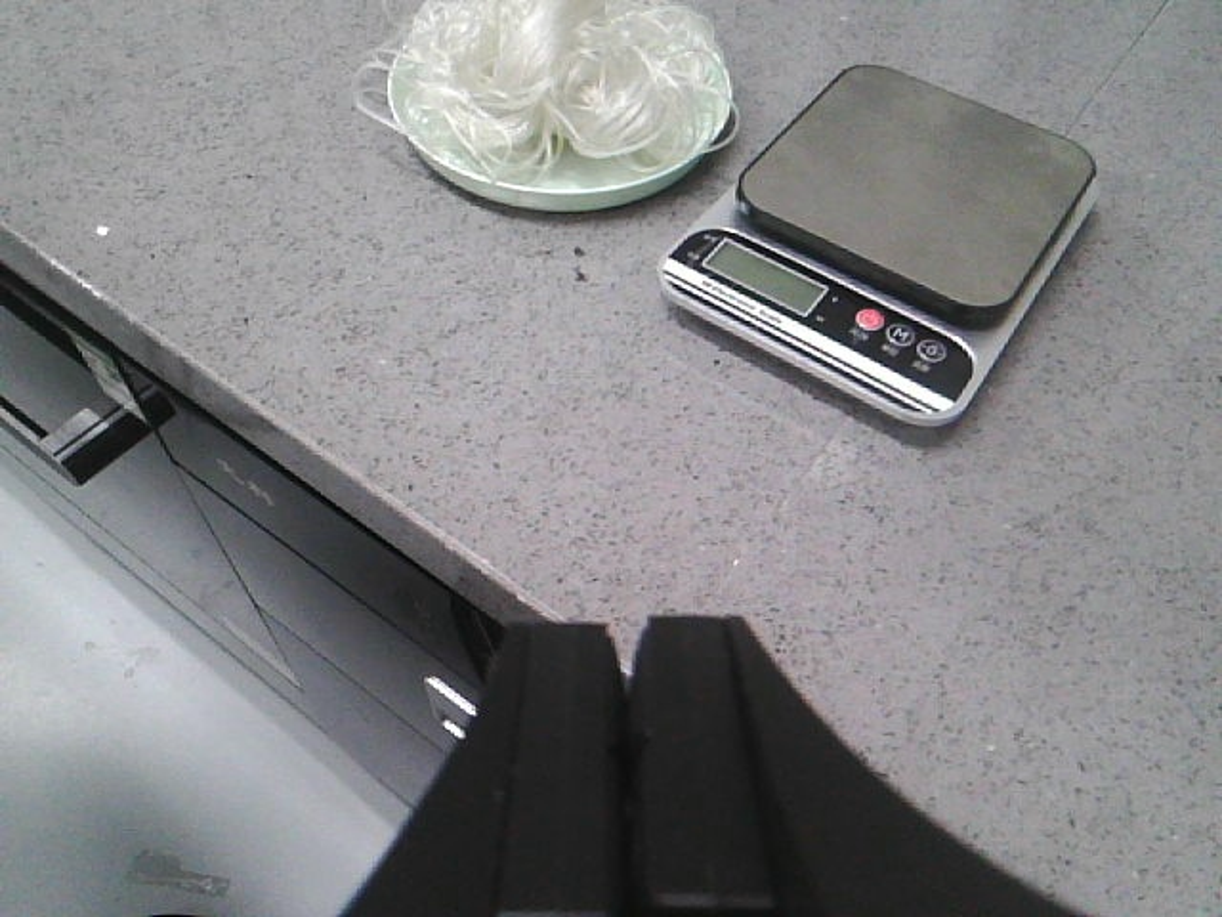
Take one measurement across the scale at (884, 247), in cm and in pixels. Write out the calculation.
Physical size: about 14.0 cm
Opposite edges: (757, 158), (1028, 307)
Apparent size = sqrt((1028 - 757)^2 + (307 - 158)^2) = 309 px
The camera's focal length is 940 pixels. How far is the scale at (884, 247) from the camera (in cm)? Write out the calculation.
Distance from the camera = focal length * physical size / apparent size = 940 * 14.0 / 309 = 42.6 cm
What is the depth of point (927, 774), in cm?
31.6
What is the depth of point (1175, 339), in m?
0.44
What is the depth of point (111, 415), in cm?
66.2
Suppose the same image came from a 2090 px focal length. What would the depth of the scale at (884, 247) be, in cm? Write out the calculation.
Distance from the camera = focal length * physical size / apparent size = 2090 * 14.0 / 309 = 94.7 cm
